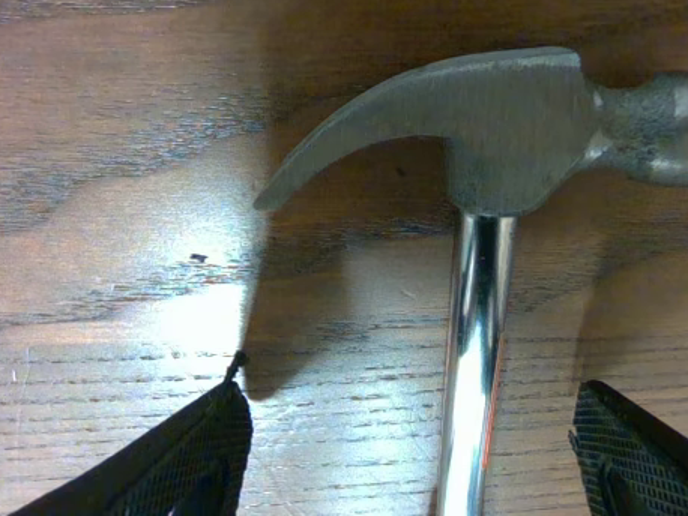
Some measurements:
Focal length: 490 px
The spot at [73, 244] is 0.0 inches above the table.
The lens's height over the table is 3.2 inches.
